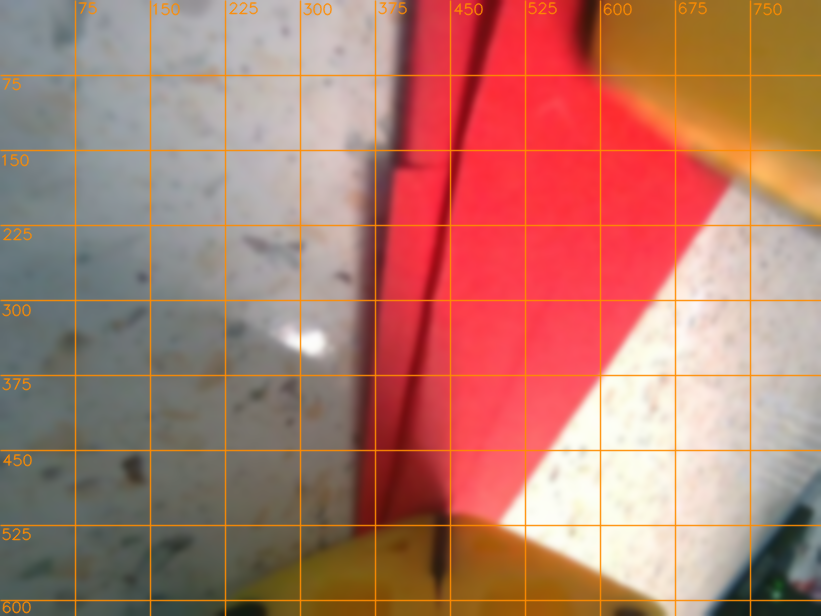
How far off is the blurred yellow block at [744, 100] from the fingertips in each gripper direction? Right 0.033 meters / up 0.069 meters / back 0.002 meters
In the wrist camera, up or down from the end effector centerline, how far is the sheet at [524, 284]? Up 0.041 meters
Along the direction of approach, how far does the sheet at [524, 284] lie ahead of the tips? About 0.014 meters
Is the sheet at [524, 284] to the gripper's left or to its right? Right
